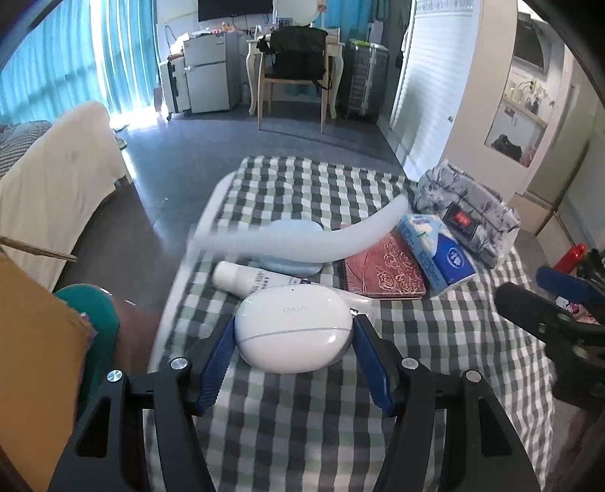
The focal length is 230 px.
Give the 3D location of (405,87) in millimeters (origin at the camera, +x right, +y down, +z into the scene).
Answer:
(731, -1124, 1077)

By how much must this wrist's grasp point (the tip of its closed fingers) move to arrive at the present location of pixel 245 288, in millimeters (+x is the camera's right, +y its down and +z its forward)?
(-31, -16, 20)

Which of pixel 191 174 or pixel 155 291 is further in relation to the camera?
pixel 191 174

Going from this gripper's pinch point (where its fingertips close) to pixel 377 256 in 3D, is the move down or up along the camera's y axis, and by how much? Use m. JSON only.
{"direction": "up", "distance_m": 0.038}

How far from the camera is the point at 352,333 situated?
107 mm

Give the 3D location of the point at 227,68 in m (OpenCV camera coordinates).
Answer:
(-0.557, -1.615, 1.420)

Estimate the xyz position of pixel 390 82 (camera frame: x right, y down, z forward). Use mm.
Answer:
(774, -1413, 1341)

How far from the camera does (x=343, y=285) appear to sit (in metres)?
0.168

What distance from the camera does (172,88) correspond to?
4.889ft

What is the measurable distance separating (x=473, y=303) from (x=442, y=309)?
0.038 meters

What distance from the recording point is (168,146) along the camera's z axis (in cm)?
137.2

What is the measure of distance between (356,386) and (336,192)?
17.7 cm

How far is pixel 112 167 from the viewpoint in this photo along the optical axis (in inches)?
34.41

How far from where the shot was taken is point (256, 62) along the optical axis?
130.3 cm

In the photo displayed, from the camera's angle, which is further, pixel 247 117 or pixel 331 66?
pixel 247 117

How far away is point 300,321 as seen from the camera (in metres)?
0.102

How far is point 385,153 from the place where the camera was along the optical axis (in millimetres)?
1347

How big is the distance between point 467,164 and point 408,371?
3.703ft

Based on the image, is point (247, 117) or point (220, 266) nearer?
point (220, 266)

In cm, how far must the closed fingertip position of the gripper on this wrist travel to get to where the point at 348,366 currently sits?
4.7

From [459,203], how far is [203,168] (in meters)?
1.267

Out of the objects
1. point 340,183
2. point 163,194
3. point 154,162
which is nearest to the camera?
point 340,183

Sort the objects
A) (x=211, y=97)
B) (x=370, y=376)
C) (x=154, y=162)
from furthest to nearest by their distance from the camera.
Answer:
1. (x=211, y=97)
2. (x=154, y=162)
3. (x=370, y=376)

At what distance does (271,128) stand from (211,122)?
0.558 meters

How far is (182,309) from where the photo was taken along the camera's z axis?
0.486 ft

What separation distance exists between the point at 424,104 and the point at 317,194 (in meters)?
1.213

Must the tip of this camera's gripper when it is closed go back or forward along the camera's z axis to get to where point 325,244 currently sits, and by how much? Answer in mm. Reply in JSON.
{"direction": "forward", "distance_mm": 26}
